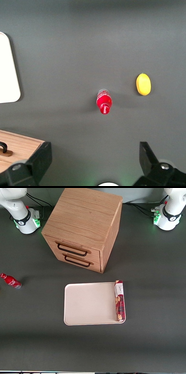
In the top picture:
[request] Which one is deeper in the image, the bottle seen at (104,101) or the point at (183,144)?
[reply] The point at (183,144)
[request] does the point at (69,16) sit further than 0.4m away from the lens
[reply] Yes
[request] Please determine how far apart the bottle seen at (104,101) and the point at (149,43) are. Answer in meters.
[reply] 0.301m
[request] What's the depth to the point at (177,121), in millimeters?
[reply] 615mm
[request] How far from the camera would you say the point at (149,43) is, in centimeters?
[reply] 55.7cm
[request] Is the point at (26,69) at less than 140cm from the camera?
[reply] Yes
